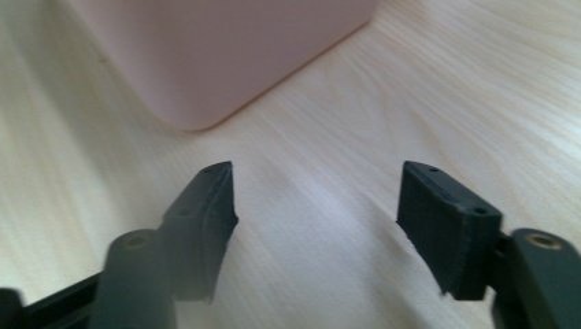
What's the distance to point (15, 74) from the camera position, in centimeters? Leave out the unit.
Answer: 17.2
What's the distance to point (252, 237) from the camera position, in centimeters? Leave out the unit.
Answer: 12.1
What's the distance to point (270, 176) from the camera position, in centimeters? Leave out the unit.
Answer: 13.4
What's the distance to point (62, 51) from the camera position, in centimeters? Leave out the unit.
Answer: 17.9
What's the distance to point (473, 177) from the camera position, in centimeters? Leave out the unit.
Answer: 13.0
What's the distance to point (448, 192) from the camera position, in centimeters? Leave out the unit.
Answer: 7.6
